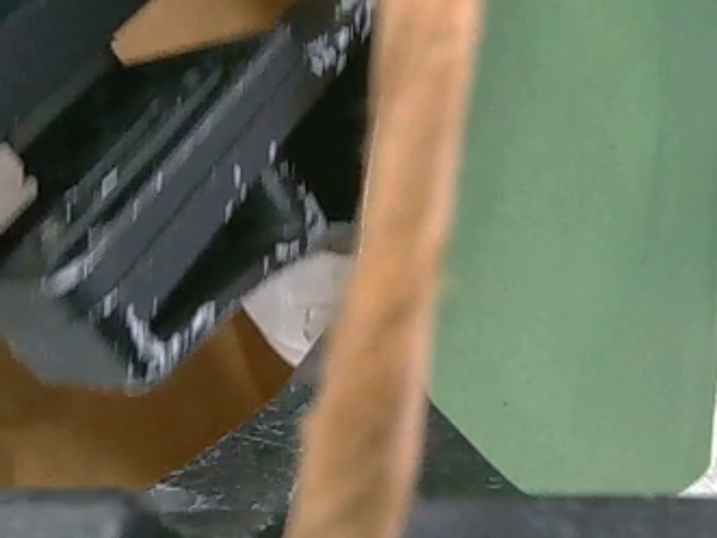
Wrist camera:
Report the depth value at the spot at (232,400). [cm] around 29.2 cm
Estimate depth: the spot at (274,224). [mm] around 117 mm
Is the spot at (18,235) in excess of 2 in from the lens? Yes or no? yes
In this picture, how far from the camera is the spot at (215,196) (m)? around 0.104 m
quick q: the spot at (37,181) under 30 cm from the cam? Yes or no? yes
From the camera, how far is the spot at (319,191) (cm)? around 13.4 cm
